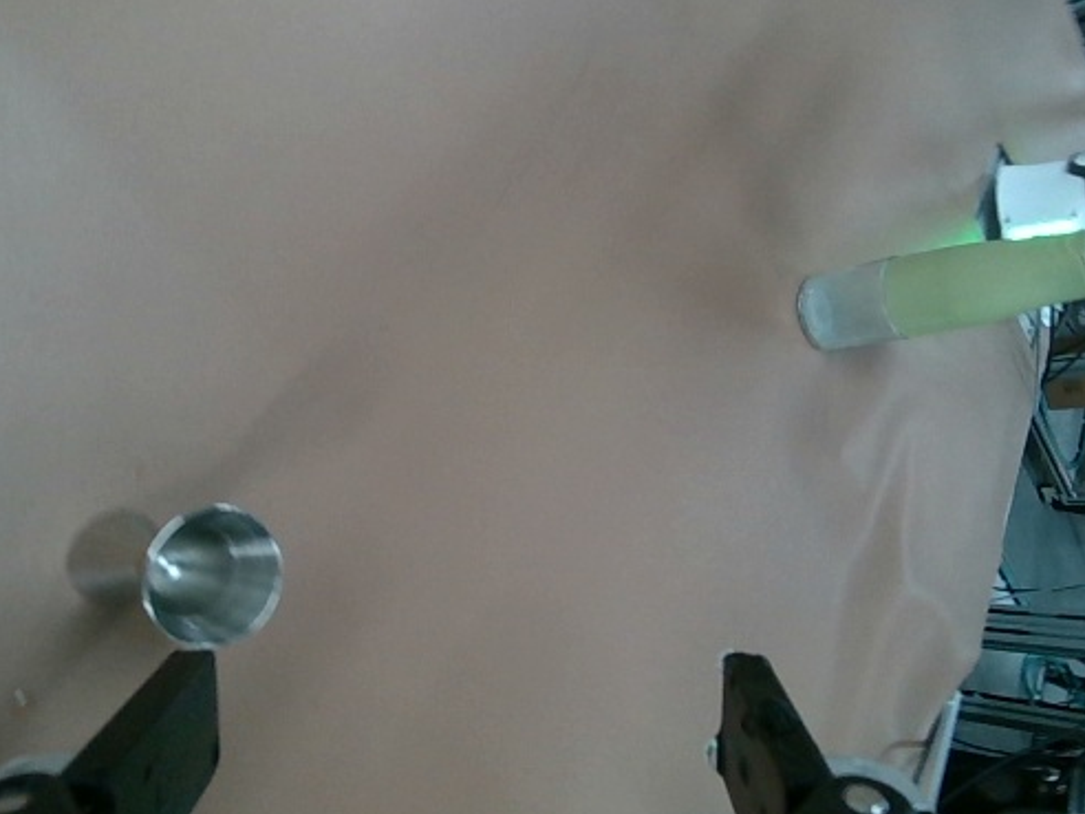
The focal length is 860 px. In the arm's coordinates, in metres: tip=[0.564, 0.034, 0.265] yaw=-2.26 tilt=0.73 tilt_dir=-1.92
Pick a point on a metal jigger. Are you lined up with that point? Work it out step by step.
Metal jigger: pixel (203, 576)
Where the gripper would land if lowered straight down: (176, 582)
Error right in the picture ≈ 0.009 m
Error up in the picture ≈ 0.001 m
Picture right, in the arm's axes = (cos(yaw), sin(yaw)) = (cos(-2.26), sin(-2.26)) = (-0.636, -0.772)
Picture up, in the arm's axes = (-sin(yaw), cos(yaw)) = (0.772, -0.636)
Move = error right · picture right + error up · picture up = 0.009 · (-0.636, -0.772) + 0.001 · (0.772, -0.636) = (-0.005, -0.008) m
New position = tip + move = (0.564, 0.034) + (-0.005, -0.008) = (0.559, 0.026) m
Distance to move = √((-0.005)² + (-0.008)²) = 0.009 m
Lined up (within 0.02 m)? 0.009 < 0.02, so yes
